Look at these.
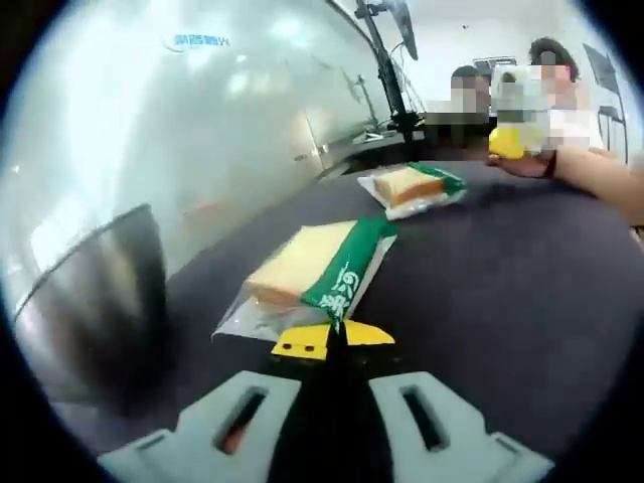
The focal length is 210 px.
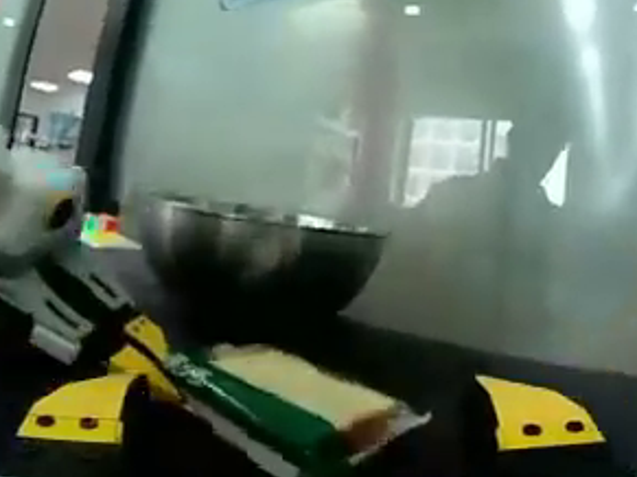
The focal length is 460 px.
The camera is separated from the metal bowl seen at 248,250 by thirty-nine centimetres.
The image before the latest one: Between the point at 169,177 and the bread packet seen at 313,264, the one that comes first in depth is the bread packet seen at 313,264.
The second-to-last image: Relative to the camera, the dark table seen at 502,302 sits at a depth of ten centimetres.
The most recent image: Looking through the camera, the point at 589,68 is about forty-five centimetres away.
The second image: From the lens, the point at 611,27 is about forty-three centimetres away.
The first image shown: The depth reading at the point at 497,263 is thirteen centimetres.
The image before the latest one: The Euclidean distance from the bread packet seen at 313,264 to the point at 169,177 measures thirty-seven centimetres.
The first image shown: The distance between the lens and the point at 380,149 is ninety centimetres.
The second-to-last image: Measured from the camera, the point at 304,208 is forty-two centimetres away.
